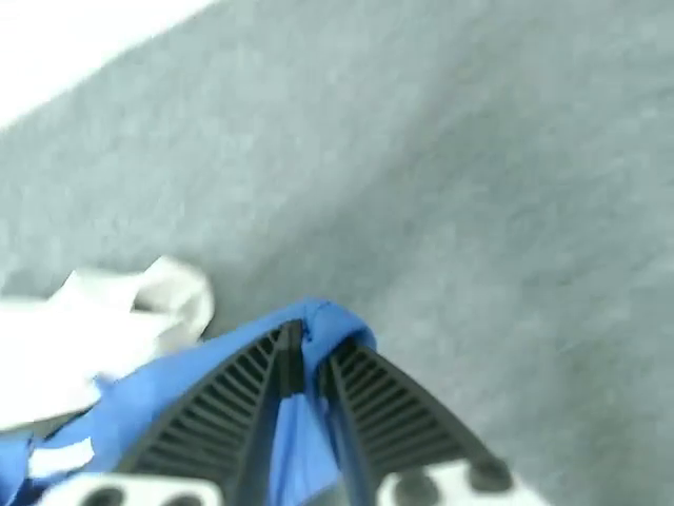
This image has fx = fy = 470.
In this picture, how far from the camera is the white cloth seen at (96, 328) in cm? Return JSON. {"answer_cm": 29.1}
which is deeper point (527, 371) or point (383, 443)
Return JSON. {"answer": "point (527, 371)"}
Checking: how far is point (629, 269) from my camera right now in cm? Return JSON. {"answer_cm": 27.0}
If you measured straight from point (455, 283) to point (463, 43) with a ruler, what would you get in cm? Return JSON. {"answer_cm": 15.5}
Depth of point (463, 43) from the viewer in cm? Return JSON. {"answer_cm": 30.8}
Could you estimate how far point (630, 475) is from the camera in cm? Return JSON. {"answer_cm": 25.7}
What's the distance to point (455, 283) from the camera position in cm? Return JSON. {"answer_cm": 29.2}
